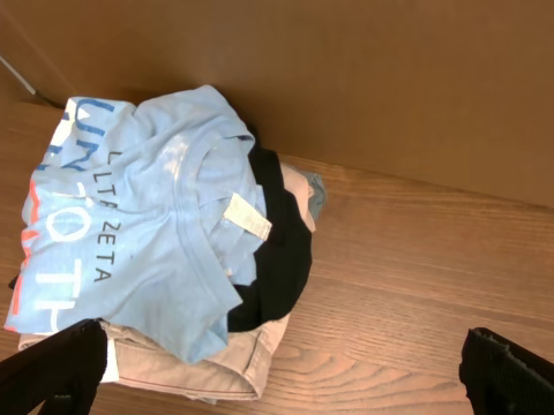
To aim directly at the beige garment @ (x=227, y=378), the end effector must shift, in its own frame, down.
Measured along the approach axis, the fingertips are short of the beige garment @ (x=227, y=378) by 19 cm.
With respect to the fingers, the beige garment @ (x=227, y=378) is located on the left.
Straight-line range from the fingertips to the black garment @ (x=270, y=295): 27 cm.
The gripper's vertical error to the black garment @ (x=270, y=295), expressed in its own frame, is 16 cm down.
